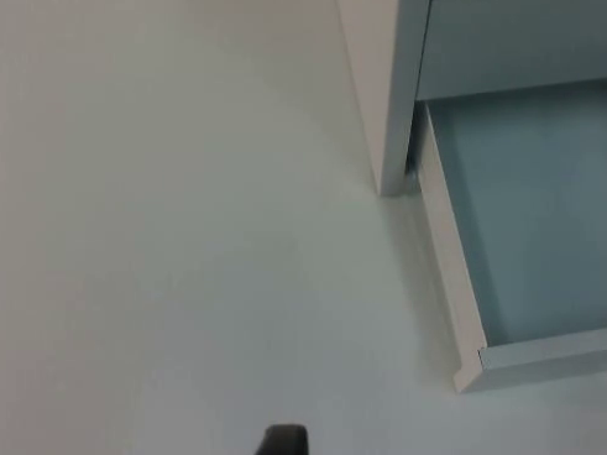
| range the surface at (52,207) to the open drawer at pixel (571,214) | 34.6 cm |
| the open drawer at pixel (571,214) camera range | 49.2 cm |
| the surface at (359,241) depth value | 50.2 cm |
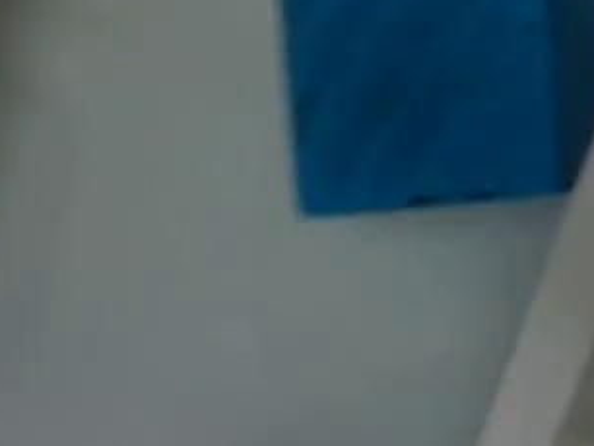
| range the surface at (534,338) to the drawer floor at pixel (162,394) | 13.9 cm |
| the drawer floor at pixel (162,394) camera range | 30.3 cm |
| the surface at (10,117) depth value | 31.1 cm |
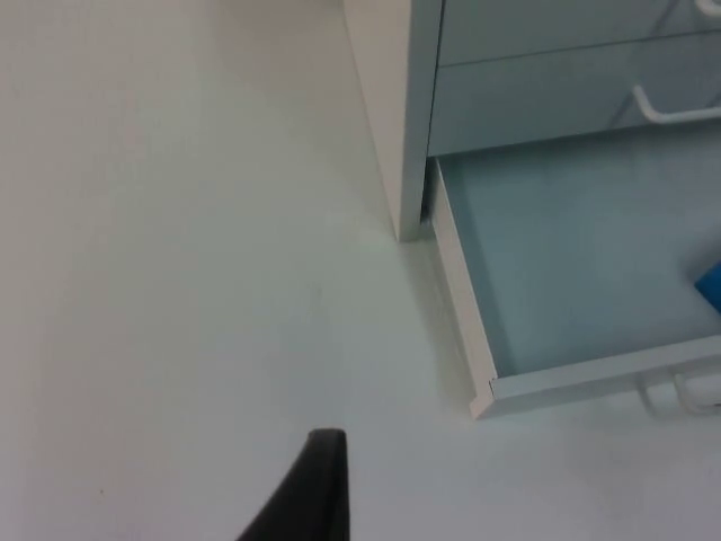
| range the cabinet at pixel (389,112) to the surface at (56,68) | 33.4 cm |
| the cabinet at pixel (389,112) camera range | 45.5 cm |
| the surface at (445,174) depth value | 51.9 cm |
